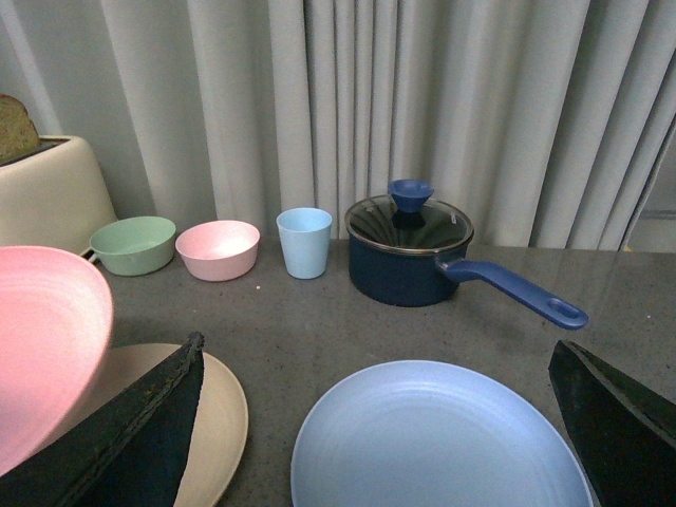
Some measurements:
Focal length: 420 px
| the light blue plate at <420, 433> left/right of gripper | Right. |
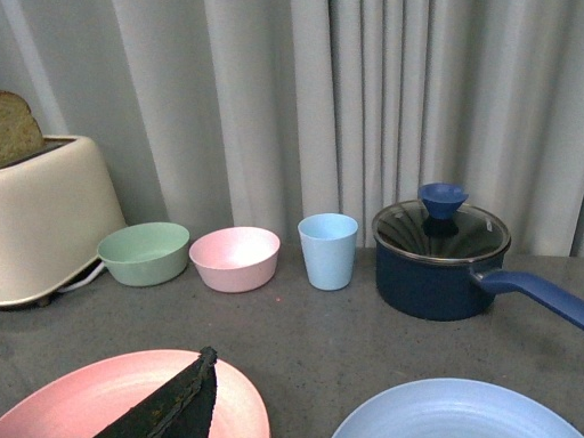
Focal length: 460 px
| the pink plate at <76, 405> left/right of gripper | Left. |
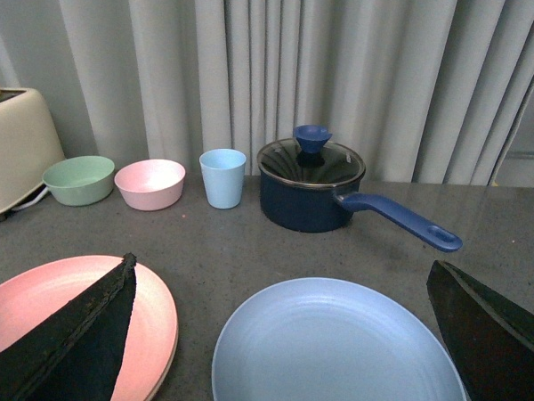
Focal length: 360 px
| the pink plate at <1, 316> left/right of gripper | Left. |
